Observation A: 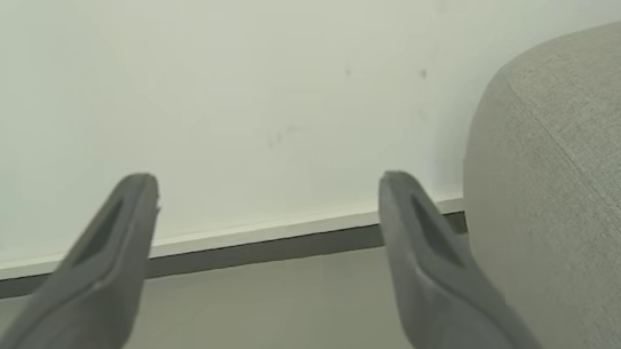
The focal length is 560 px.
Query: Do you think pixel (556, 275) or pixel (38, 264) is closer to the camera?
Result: Pixel (556, 275)
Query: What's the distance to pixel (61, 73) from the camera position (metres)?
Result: Approximately 0.687 m
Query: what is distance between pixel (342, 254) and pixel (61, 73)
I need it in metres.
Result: Approximately 0.453 m
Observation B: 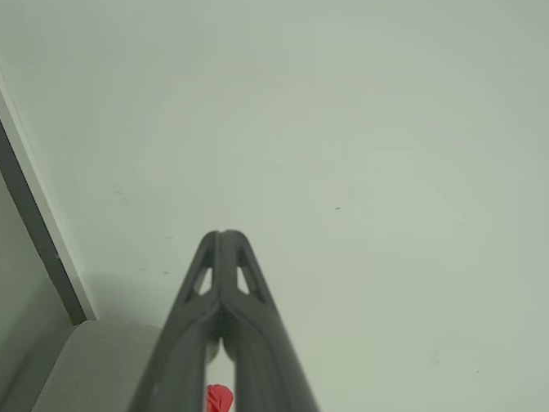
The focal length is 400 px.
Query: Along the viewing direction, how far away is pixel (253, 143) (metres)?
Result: Approximately 0.624 m
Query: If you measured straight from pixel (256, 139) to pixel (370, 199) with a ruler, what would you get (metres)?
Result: Approximately 0.200 m
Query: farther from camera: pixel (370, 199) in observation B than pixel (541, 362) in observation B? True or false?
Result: False
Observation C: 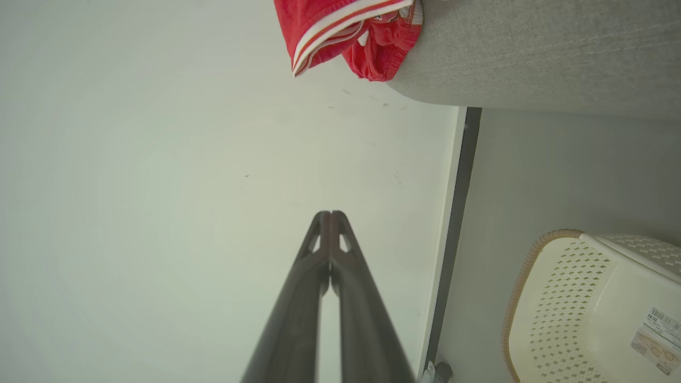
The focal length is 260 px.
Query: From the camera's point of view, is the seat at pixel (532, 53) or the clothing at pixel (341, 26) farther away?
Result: The clothing
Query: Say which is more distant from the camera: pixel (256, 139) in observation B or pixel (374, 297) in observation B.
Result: Pixel (374, 297) in observation B
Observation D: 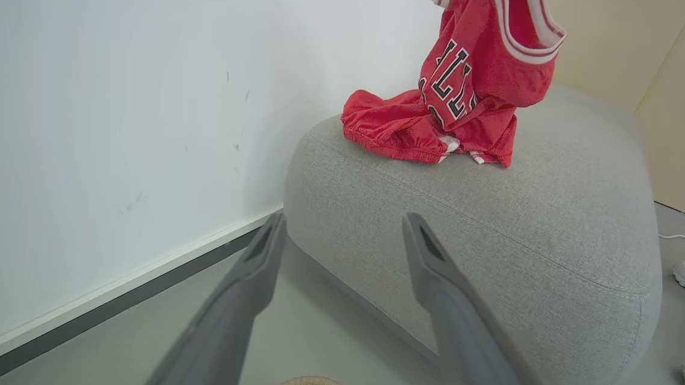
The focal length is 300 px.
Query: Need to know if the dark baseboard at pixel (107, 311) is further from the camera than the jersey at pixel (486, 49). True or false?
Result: True
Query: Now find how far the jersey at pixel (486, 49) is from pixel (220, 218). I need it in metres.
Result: Approximately 0.527 m
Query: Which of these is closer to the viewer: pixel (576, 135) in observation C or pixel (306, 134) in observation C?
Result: Pixel (576, 135) in observation C
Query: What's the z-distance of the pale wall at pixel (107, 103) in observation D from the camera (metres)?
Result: Approximately 0.376 m
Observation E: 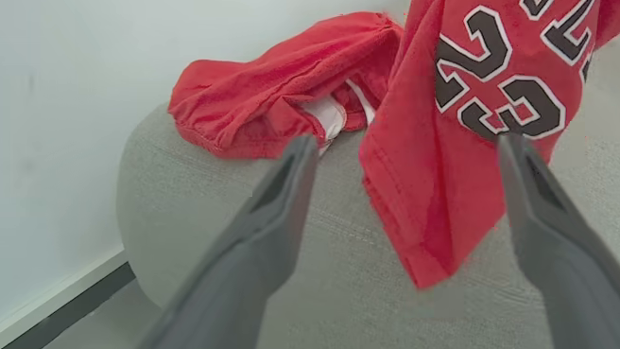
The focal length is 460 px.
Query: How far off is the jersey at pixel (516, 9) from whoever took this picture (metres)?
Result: Approximately 0.220 m
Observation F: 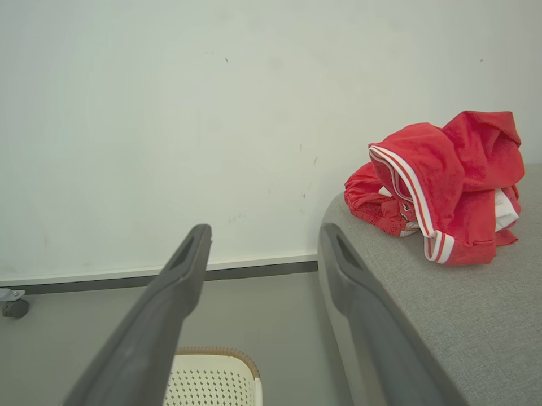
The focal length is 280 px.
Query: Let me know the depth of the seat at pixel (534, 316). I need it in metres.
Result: Approximately 0.226 m
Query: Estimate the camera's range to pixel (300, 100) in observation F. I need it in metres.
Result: Approximately 0.628 m
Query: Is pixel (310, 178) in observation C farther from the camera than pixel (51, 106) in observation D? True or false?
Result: True
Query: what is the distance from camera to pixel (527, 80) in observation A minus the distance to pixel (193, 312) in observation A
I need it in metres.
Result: Approximately -0.300 m
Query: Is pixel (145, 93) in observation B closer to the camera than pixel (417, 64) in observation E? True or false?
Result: False
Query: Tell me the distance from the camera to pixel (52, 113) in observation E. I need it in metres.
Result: Approximately 0.596 m
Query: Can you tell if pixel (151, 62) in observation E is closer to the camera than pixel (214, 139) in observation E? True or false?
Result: False
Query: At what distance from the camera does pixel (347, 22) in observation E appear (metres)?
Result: Approximately 0.465 m
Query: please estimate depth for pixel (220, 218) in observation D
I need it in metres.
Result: Approximately 0.586 m
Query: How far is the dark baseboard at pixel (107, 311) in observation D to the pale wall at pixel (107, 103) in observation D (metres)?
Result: Approximately 0.347 m
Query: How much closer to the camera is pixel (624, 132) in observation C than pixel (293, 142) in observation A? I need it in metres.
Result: 0.386 m
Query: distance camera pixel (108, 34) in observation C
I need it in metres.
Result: Approximately 0.463 m
